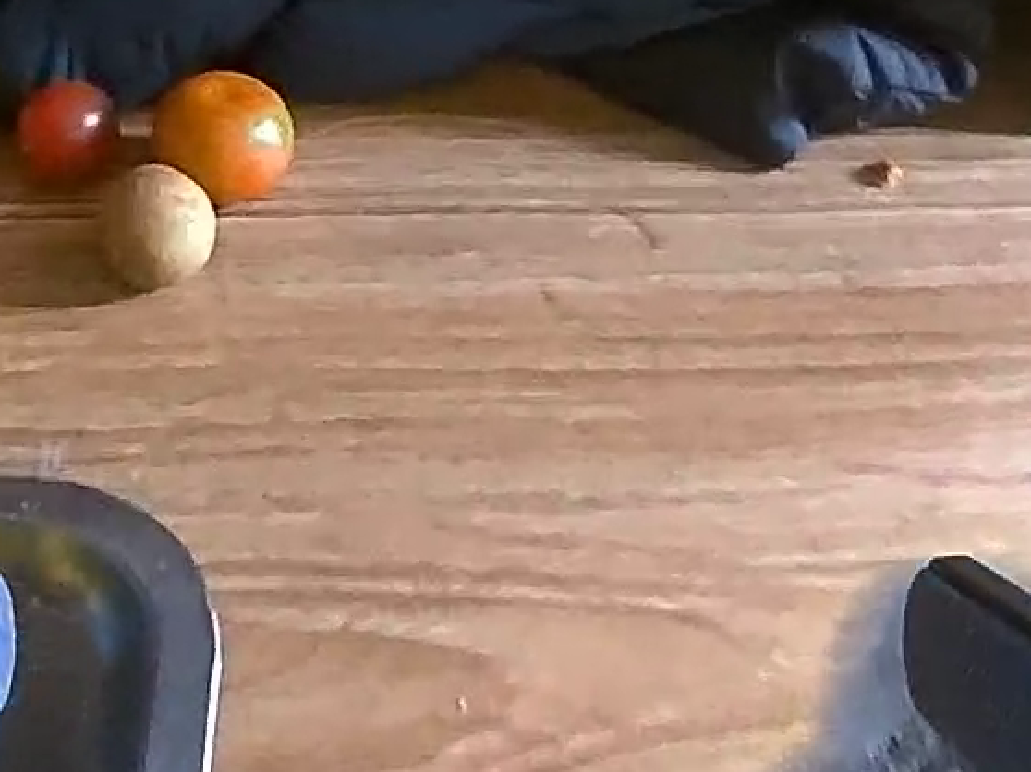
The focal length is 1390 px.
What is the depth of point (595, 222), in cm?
32.7
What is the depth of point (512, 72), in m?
0.366
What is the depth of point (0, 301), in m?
0.299
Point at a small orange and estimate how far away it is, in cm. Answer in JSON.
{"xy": [220, 126], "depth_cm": 31.3}
